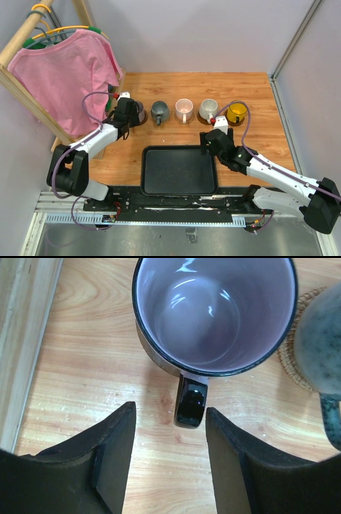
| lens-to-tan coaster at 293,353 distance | 200 mm |
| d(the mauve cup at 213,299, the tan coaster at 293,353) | 82 mm |
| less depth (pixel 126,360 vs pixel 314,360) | pixel 314,360 |
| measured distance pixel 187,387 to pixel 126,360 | 97 mm |
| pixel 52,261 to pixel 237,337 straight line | 165 mm |
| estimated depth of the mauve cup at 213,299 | 202 mm |
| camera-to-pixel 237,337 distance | 194 mm |
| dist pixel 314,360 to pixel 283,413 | 74 mm |
